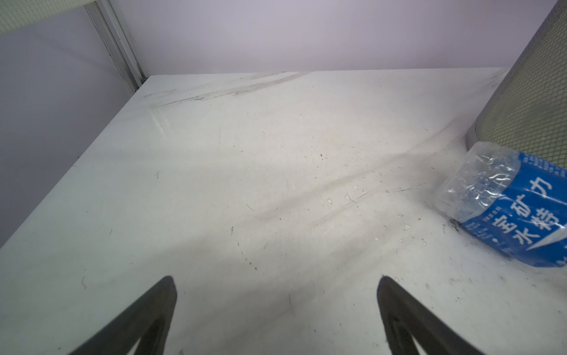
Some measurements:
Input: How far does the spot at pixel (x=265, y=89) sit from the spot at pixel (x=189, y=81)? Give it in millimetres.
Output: 143
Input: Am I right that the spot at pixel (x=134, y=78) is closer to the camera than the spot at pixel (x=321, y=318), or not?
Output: No
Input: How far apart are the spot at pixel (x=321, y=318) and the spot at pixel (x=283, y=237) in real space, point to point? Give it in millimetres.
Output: 61
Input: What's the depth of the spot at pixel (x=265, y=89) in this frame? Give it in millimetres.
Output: 343
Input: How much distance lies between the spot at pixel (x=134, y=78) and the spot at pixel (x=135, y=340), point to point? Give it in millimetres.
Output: 452
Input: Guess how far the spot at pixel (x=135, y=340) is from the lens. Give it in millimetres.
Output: 69
